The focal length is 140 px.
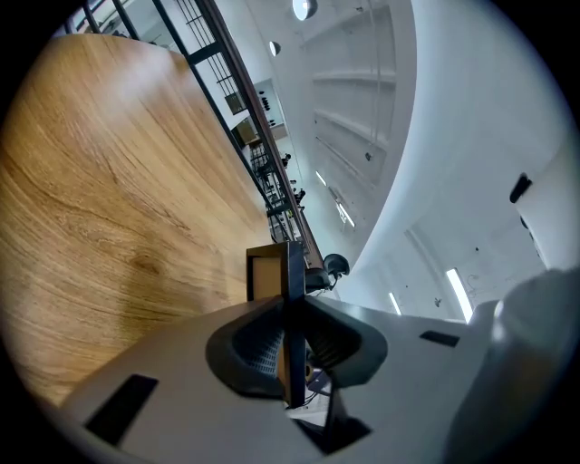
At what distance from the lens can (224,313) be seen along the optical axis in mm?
70

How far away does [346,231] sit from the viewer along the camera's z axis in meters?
5.479

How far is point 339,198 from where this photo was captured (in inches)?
216.57

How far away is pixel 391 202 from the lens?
1681 millimetres

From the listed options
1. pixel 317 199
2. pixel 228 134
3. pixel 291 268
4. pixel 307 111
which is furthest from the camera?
pixel 317 199

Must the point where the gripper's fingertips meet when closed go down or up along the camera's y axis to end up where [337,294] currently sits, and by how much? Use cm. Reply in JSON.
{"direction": "down", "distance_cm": 238.7}

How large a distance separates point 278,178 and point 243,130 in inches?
206.39

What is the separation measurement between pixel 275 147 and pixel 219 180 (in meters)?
0.586

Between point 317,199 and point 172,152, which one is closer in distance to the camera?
point 172,152

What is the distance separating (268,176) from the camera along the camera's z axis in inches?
164.35

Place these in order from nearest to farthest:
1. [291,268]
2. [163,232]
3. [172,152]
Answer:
[291,268]
[163,232]
[172,152]

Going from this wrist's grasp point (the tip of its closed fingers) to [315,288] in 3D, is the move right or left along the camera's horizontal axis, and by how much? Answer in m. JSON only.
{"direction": "right", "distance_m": 0.171}

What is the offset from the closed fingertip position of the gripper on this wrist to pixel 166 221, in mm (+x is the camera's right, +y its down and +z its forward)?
(-198, -67, 58)

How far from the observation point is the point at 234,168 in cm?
56.9

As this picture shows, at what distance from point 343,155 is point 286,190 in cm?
437.4

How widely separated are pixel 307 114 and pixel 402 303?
7.698 meters

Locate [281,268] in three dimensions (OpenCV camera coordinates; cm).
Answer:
(-0.7, 3.0, 10.7)

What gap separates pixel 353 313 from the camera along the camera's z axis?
67mm

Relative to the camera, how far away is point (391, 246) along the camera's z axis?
11.811 feet

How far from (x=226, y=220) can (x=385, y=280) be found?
5838mm

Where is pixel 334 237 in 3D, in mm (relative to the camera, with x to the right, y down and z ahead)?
(1863, 299, 5524)

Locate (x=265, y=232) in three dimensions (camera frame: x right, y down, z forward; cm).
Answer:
(-13.7, 1.0, 74.1)

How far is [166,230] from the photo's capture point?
0.540 ft

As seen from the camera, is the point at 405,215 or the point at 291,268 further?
the point at 405,215

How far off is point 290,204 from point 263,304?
1.227 meters

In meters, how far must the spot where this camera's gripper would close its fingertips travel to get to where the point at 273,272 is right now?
0.031

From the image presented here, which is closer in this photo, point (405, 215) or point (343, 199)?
point (405, 215)
